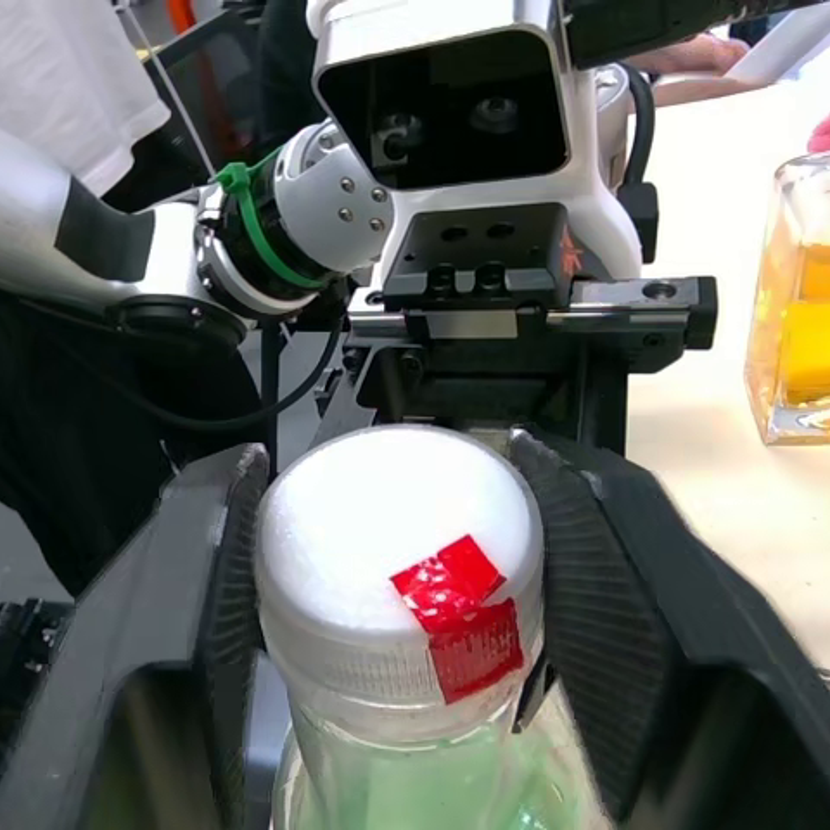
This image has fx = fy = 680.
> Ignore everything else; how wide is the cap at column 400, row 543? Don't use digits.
Three centimetres.
